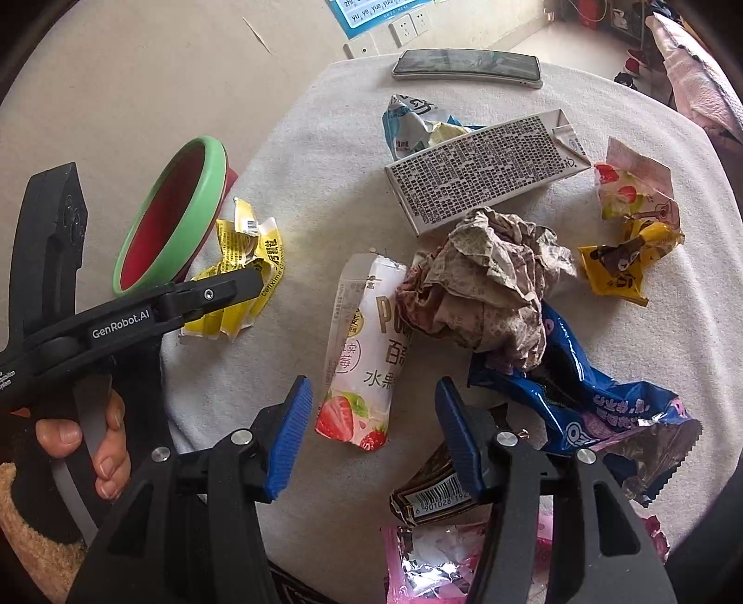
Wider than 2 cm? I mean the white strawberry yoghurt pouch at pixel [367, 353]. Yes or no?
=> Yes.
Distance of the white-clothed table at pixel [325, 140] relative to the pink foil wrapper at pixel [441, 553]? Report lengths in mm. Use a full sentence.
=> The estimated distance from the white-clothed table at pixel [325, 140] to the pink foil wrapper at pixel [441, 553] is 323 mm.
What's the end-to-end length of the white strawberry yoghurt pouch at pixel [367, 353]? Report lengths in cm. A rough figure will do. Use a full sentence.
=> Measured end to end, the white strawberry yoghurt pouch at pixel [367, 353] is approximately 9 cm.
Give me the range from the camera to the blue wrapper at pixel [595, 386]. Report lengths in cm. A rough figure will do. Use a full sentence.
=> The camera sees the blue wrapper at pixel [595, 386] at a depth of 9 cm.
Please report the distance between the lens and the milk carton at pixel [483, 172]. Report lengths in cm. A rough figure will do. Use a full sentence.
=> The depth of the milk carton at pixel [483, 172] is 12 cm.
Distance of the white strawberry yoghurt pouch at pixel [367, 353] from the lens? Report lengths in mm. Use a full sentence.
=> The estimated depth of the white strawberry yoghurt pouch at pixel [367, 353] from the camera is 121 mm.
